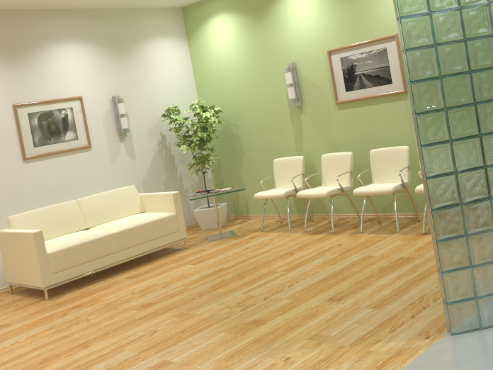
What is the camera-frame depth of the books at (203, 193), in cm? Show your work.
Edges: (189, 196), (214, 190)
Physical span across the view ≈ 34.9 cm
Span in the image = √((214 - 189)² + (196 - 190)²) = 26 px
Focal length ≈ 630 px
Distance = focal length · physical span / span in the image = 630 · 34.9 / 26 = 845.7 cm
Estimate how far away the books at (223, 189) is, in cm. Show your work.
Edges: (208, 192), (237, 187)
Physical span across the view ≈ 38.6 cm
Span in the image = √((237 - 208)² + (192 - 187)²) = 29 px
Distance = focal length · physical span / span in the image = 630 · 38.6 / 29 = 838.6 cm
